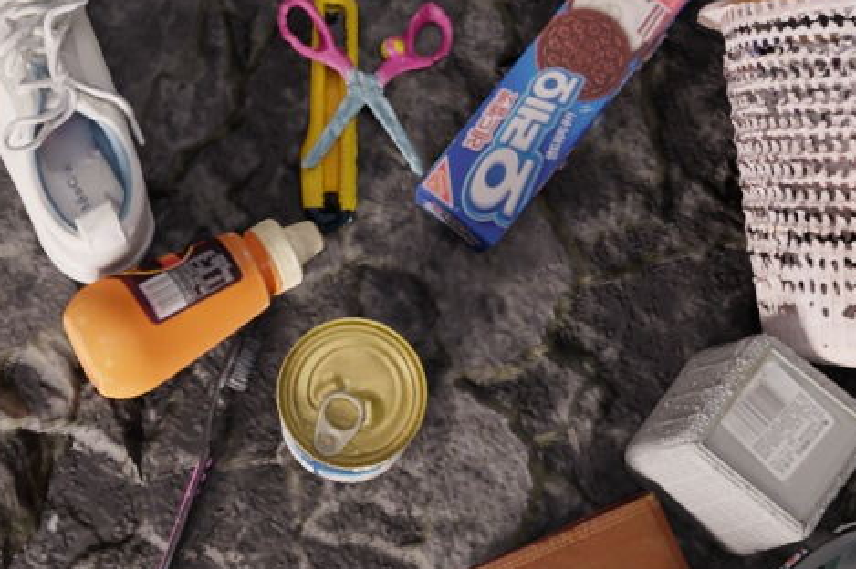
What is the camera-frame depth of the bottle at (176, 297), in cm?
92.6
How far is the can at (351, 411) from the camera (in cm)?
88.7
